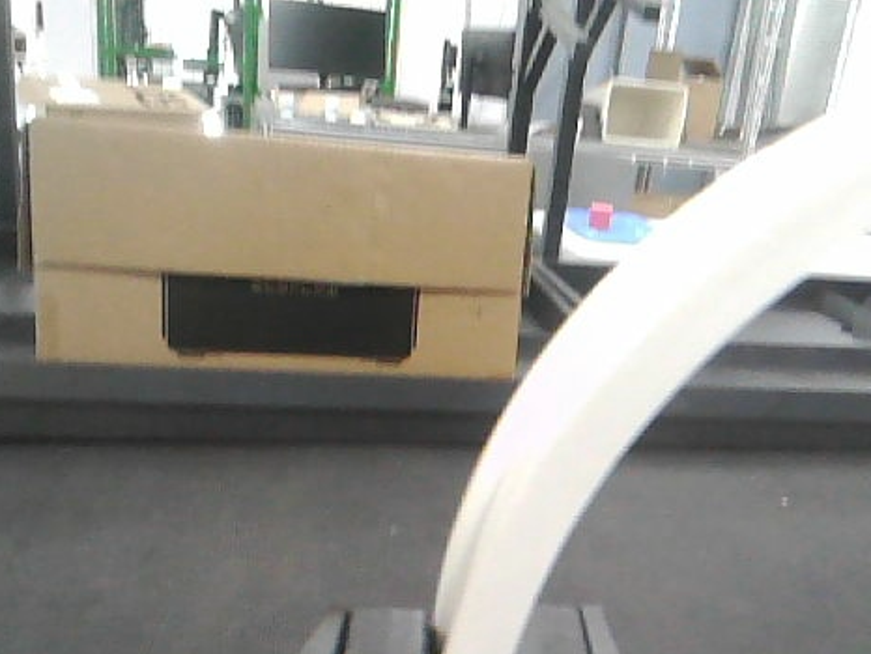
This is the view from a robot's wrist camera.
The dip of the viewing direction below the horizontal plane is 18°.
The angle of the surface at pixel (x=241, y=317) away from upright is 6°.
